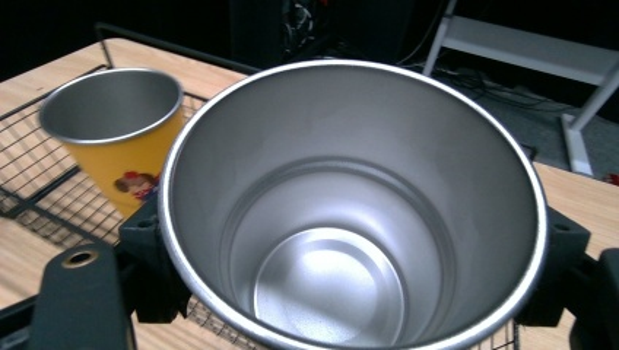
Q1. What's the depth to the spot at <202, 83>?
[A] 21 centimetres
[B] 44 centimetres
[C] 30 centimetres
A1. B

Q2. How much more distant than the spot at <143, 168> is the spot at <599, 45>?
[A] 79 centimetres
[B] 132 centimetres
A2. B

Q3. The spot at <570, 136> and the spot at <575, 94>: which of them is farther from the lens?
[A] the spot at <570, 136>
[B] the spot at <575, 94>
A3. B

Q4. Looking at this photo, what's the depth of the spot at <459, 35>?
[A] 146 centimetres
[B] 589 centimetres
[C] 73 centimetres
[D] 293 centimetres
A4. A

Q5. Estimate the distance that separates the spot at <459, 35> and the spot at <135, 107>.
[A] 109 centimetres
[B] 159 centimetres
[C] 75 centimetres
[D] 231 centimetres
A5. B

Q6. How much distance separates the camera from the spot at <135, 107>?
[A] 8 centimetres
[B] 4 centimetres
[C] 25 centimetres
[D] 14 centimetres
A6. C

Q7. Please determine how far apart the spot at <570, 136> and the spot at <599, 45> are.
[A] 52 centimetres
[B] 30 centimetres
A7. A

